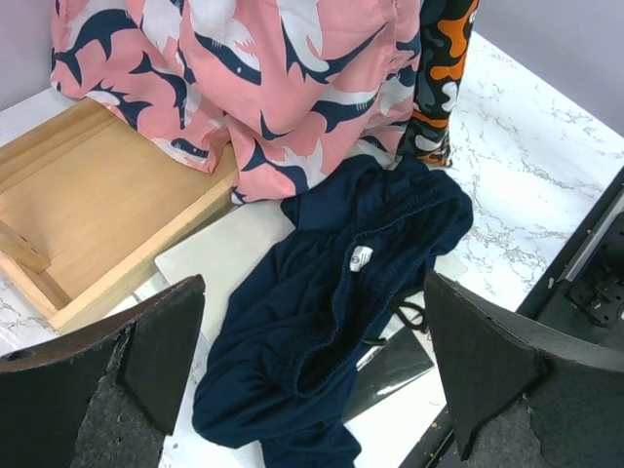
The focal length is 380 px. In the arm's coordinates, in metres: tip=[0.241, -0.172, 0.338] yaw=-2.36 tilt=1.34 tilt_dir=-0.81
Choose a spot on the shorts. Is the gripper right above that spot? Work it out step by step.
Shorts: at (331, 322)
Where the gripper would land: (295, 362)
Offset right in the image ≈ 0.035 m
Offset up in the image ≈ 0.041 m
Image right, in the arm's axes = (cos(yaw), sin(yaw)) = (cos(-2.36), sin(-2.36)) = (-0.710, -0.704)
Image up, in the arm's axes = (-sin(yaw), cos(yaw)) = (0.704, -0.710)
Move = offset right × image right + offset up × image up = 0.035 × (-0.710, -0.704) + 0.041 × (0.704, -0.710) = (0.004, -0.054) m
Goal = tip + move = (0.241, -0.172) + (0.004, -0.054) = (0.245, -0.226) m
Distance to move = √(0.004² + (-0.054)²) = 0.054 m
Lined up (within 0.02 m)? 0.054 ≥ 0.02, so no
